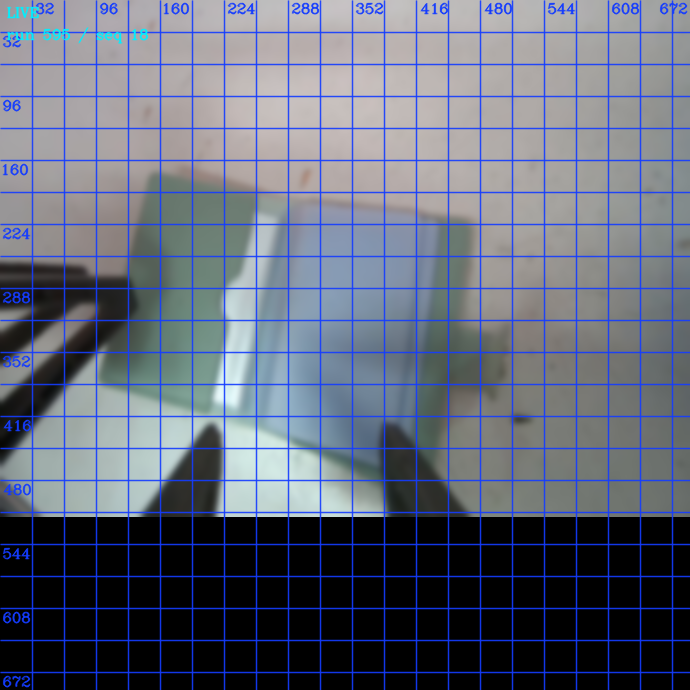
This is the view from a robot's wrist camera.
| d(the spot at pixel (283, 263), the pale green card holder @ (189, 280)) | 50 mm |
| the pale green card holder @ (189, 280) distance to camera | 152 mm |
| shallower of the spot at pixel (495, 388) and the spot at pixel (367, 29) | the spot at pixel (495, 388) |
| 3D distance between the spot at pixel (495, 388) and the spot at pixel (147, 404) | 168 mm |
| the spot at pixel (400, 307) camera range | 139 mm |
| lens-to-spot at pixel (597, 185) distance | 141 mm |
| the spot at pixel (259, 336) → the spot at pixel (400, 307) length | 64 mm |
